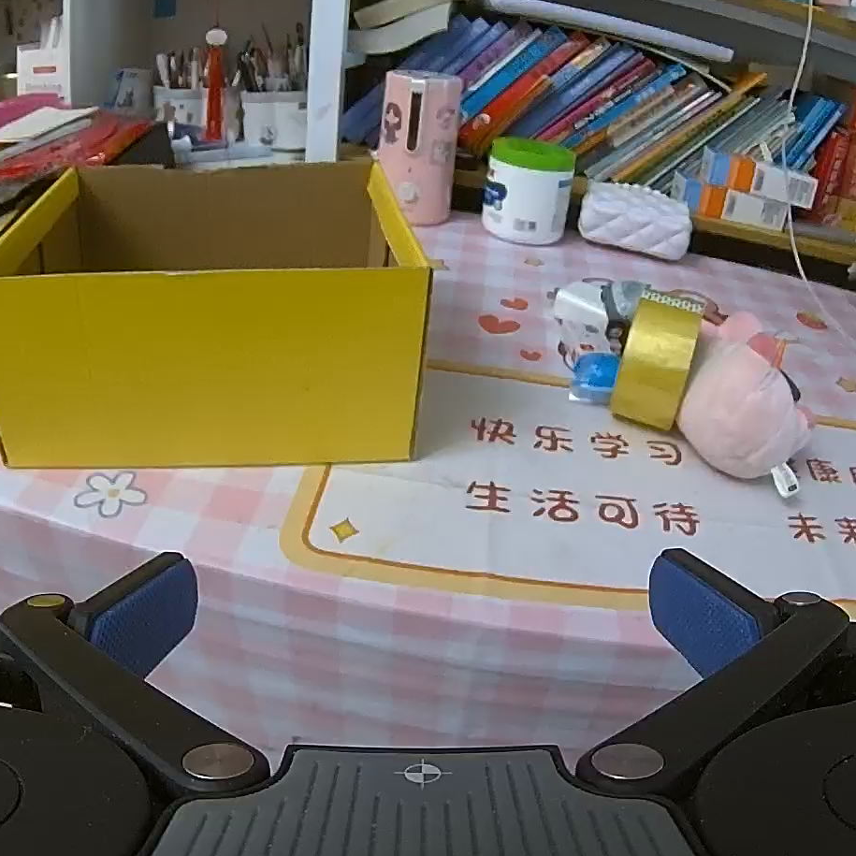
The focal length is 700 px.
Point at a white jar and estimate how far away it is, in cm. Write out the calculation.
Pixel: (526, 192)
Endpoints: (484, 186), (570, 199)
Size in pixels = √((570 - 484)² + (199 - 186)²) = 87 px
Actual size ≈ 9.5 cm
Depth = focal length × actual size / size in pixels = 700 × 9.5 / 87 = 76.4 cm
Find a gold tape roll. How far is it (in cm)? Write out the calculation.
Pixel: (658, 356)
Endpoints: (639, 425), (674, 297)
Size in pixels = √((674 - 639)² + (425 - 297)²) = 133 px
Actual size ≈ 8.8 cm
Depth = focal length × actual size / size in pixels = 700 × 8.8 / 133 = 46.3 cm
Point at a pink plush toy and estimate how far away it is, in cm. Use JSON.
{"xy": [742, 407], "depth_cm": 39.1}
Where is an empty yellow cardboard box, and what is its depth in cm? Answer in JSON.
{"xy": [199, 341], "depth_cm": 34.2}
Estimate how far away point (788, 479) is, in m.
0.40
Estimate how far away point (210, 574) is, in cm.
32.7
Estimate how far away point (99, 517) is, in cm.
34.1
